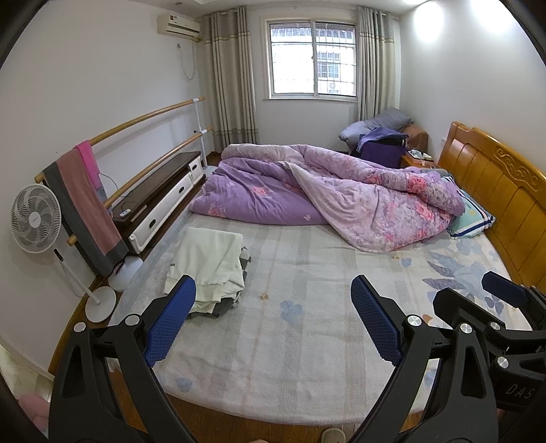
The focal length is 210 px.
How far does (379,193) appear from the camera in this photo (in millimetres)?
1036

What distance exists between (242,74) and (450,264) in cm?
327.5

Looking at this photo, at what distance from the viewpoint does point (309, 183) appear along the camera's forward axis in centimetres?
109.9

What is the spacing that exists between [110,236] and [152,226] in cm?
48.4

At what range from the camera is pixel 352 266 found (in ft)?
2.77

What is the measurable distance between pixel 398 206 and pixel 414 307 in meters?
0.52

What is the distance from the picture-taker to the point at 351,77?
8.450ft

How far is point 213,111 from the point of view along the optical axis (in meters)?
2.96

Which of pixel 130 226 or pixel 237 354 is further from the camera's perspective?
pixel 130 226

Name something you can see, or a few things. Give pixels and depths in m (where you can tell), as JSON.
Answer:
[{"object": "wooden headboard", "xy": [498, 184]}, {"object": "bed", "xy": [306, 327], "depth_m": 0.640}, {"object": "fan", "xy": [36, 217]}, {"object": "crumpled purple floral quilt", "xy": [334, 194], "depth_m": 1.042}]

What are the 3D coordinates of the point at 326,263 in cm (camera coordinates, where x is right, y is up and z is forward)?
(21.5, -19.3, 86.6)

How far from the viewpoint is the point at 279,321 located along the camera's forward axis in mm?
667

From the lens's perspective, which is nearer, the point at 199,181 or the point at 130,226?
the point at 130,226

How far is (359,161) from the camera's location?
1264 millimetres

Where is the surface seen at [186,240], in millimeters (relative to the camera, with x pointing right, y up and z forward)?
(-344, -83, 751)

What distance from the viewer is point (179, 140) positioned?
2.47 metres

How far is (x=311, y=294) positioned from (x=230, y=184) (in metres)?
0.81

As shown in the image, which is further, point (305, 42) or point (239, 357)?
point (305, 42)
